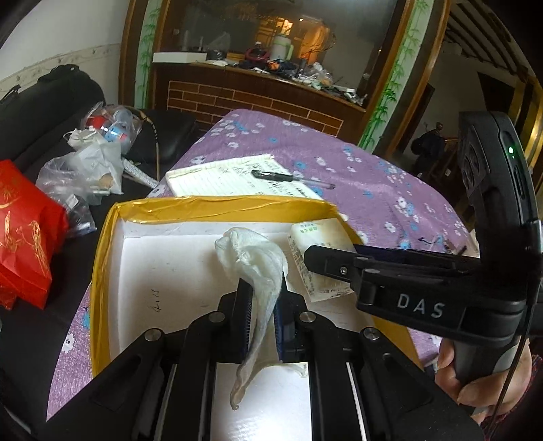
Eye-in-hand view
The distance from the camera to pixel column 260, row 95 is 89.1 cm.
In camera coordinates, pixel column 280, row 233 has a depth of 21.5 cm.
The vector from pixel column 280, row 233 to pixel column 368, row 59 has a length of 125.2 cm.
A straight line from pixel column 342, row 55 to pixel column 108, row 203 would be 132.5 cm long.
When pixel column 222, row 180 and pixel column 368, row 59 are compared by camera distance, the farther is pixel column 368, row 59.
